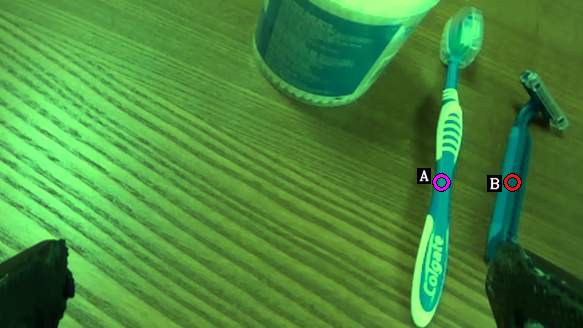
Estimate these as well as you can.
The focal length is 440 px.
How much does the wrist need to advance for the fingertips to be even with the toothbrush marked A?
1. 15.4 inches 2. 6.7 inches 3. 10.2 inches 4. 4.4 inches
4
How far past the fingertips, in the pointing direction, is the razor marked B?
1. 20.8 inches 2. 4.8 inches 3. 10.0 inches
2
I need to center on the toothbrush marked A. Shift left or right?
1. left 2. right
2
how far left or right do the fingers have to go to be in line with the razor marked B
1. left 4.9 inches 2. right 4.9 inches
2
